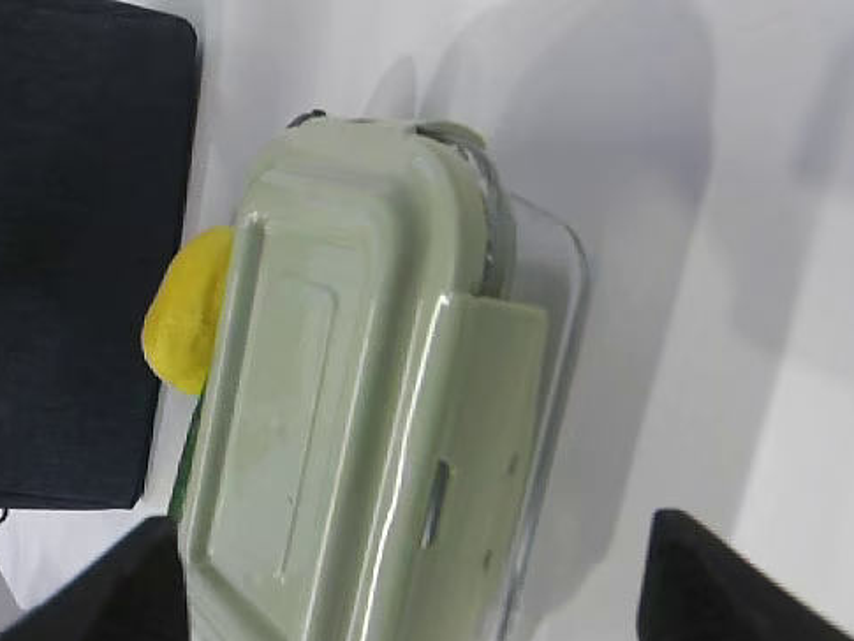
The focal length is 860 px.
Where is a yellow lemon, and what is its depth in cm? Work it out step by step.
Pixel: (178, 330)
Edges: (170, 382), (197, 237)
Size in the image = √((197 − 170)² + (382 − 237)²) = 147 px
Physical size ≈ 5.4 cm
Distance from the camera = focal length × physical size ÷ size in the image = 860 × 5.4 ÷ 147 = 31.6 cm
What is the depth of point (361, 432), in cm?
17.5
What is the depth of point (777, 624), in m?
0.088
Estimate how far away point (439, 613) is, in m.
0.178
